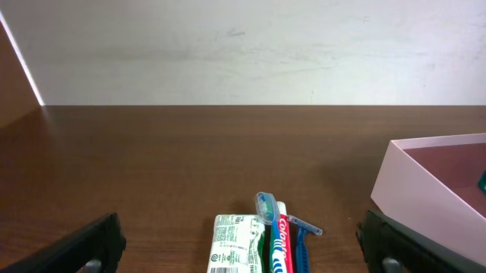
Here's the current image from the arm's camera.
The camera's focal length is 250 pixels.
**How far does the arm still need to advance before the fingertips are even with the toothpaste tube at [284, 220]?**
About 14.0 cm.

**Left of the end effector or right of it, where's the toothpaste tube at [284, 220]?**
Right.

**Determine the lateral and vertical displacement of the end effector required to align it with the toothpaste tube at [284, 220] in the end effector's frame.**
4.7 cm right; 13.6 cm down.

